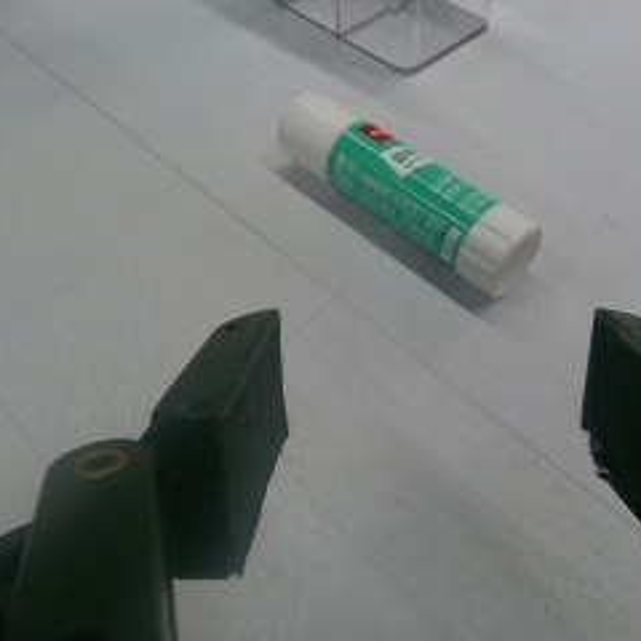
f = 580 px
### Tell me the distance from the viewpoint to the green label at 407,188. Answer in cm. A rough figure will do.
About 18 cm.

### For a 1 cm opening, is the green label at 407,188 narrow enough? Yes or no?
No.

